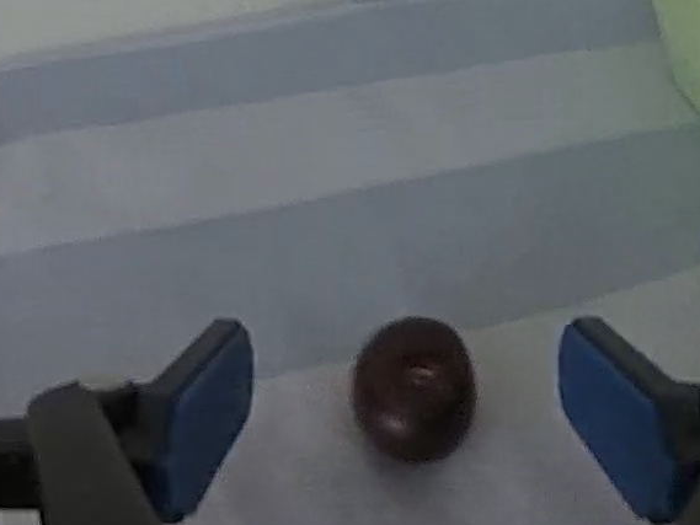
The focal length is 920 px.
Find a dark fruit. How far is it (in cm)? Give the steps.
Pixel: (412, 395)
Edge pixels: (414, 317), (414, 462)
Span in pixels = 462 - 317 = 145 px
Physical span: about 2.7 cm
Depth = focal length * physical span / span in pixels = 920 * 2.7 / 145 = 17.1 cm
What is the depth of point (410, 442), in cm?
15.8
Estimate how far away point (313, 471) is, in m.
0.16
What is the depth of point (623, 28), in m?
0.34
